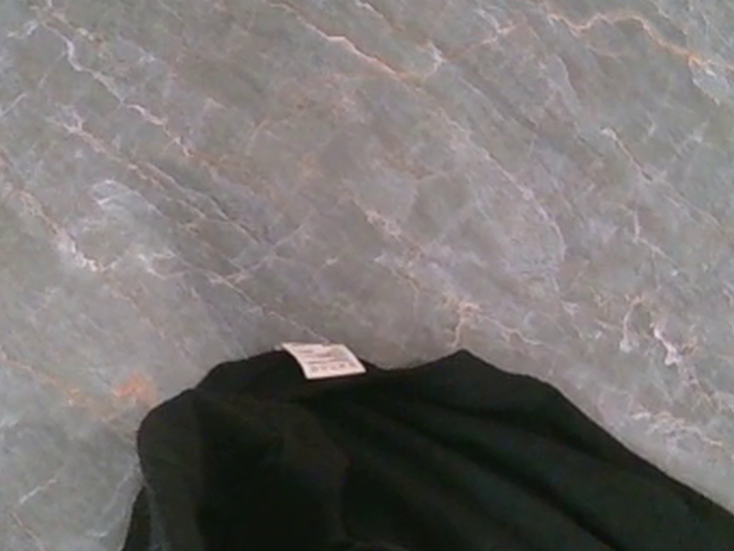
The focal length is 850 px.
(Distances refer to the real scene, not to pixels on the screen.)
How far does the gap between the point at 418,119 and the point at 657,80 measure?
131 mm

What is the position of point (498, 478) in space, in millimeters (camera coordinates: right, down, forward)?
(52, 82, 341)

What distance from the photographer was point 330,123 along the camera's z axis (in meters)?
0.364

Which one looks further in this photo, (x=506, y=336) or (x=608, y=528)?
(x=506, y=336)

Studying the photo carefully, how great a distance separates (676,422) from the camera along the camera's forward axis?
1.319ft

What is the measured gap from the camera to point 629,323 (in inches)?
15.83

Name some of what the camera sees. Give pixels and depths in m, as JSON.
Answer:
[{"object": "white neck label", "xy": [326, 360], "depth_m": 0.322}]

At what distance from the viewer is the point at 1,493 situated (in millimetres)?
287

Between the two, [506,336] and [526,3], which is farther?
[526,3]

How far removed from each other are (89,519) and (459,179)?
211mm

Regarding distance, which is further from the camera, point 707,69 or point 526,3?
point 707,69

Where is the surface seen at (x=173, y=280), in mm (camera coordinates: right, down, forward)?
(-76, 2, 326)

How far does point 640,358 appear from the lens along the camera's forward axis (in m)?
0.401

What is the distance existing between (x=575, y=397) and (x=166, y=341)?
0.183 metres

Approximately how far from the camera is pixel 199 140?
0.341 meters

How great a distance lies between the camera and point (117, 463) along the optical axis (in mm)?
305

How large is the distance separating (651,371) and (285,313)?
17.6cm

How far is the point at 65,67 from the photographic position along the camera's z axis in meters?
0.327
